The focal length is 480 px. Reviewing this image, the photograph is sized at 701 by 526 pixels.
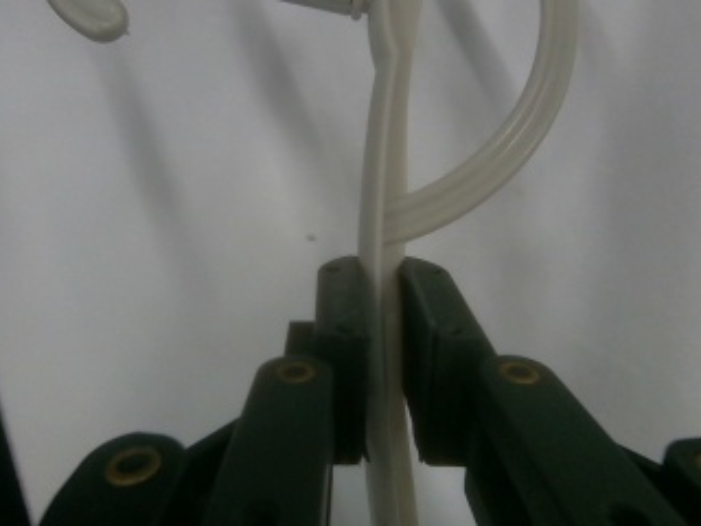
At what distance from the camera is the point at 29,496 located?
0.161 metres

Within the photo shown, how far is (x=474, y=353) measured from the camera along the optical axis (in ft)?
0.231

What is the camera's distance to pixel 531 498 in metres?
0.052

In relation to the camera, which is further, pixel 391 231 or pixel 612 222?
pixel 612 222

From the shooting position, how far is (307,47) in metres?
0.174

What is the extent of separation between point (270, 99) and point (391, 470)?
13.5 centimetres

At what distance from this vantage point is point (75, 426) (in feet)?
0.534

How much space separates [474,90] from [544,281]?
0.225 ft

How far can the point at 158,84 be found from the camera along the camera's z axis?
0.178 meters

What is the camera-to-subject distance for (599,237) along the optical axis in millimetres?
153

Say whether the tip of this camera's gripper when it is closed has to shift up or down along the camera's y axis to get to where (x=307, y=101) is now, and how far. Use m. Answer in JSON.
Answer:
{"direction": "up", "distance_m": 0.064}

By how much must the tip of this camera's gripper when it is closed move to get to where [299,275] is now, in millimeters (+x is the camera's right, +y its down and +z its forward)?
(-23, -2, 49)

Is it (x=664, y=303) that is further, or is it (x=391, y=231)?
(x=664, y=303)

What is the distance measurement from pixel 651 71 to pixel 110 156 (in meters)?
0.192

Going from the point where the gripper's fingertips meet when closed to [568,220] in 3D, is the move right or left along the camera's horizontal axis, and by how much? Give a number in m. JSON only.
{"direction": "right", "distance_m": 0.065}

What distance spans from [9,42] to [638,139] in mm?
241

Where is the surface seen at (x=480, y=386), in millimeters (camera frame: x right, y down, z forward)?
(18, 17, 67)

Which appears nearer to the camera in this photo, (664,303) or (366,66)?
(664,303)

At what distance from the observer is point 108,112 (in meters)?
0.179

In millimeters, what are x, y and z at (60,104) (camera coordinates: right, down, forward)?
(-114, -63, 182)

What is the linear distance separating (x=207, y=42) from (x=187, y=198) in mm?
61

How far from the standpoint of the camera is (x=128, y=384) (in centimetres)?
16.3

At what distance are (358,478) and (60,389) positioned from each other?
0.360 ft

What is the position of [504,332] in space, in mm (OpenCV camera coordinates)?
(49, 22, 152)

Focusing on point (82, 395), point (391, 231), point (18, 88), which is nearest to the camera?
point (391, 231)

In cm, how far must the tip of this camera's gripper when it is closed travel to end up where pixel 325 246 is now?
5.3

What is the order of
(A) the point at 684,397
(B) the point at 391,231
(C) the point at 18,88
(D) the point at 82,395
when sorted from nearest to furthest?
(B) the point at 391,231, (A) the point at 684,397, (D) the point at 82,395, (C) the point at 18,88
